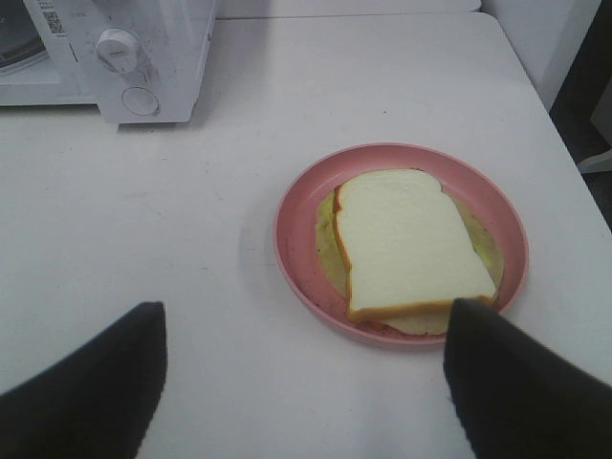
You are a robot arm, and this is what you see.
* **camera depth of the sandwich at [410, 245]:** 14.5 inches
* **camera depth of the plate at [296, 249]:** 16.7 inches
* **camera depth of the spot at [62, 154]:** 20.4 inches
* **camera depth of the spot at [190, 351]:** 14.6 inches
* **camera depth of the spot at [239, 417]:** 13.3 inches
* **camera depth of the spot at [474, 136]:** 20.6 inches
